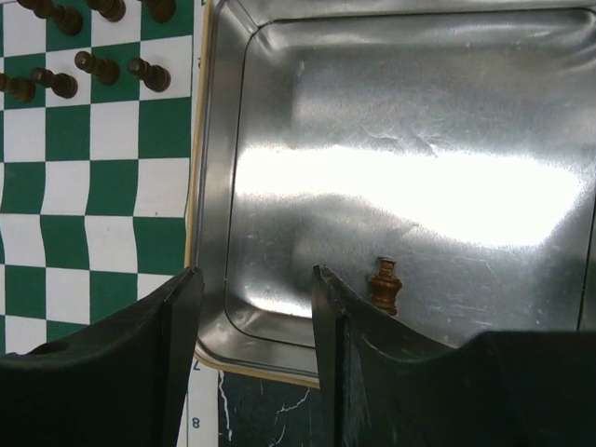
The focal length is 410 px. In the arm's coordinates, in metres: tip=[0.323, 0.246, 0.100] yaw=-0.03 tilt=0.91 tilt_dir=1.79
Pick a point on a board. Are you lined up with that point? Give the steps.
Board: at (34, 188)
Where the gripper would land if lowered vertically: (303, 259)
Offset right in the picture ≈ -0.188 m
Offset up in the picture ≈ 0.045 m
Picture right, in the arm's axes = (cos(yaw), sin(yaw)) = (cos(-0.03), sin(-0.03)) = (1.000, -0.030)
Picture up, in the arm's axes = (-sin(yaw), cos(yaw)) = (0.030, 1.000)
Move = offset right · picture right + offset up · picture up = -0.188 · (1.000, -0.030) + 0.045 · (0.030, 1.000) = (-0.187, 0.051) m
Goal = tip + move = (0.323, 0.246) + (-0.187, 0.051) = (0.136, 0.297) m
Length of the move = √((-0.187)² + 0.051²) = 0.194 m
Lined up (within 0.02 m)? 0.194 ≥ 0.02, so no
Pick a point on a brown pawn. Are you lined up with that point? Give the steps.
Brown pawn: at (101, 67)
Where the gripper would land if lowered vertically: (303, 259)
Offset right in the picture ≈ -0.121 m
Offset up in the picture ≈ 0.115 m
Picture right, in the arm's axes = (cos(yaw), sin(yaw)) = (cos(-0.03), sin(-0.03)) = (1.000, -0.030)
Picture up, in the arm's axes = (-sin(yaw), cos(yaw)) = (0.030, 1.000)
Move = offset right · picture right + offset up · picture up = -0.121 · (1.000, -0.030) + 0.115 · (0.030, 1.000) = (-0.118, 0.119) m
Goal = tip + move = (0.323, 0.246) + (-0.118, 0.119) = (0.205, 0.365) m
Length of the move = √((-0.118)² + 0.119²) = 0.168 m
Lined up (within 0.02 m)? 0.168 ≥ 0.02, so no
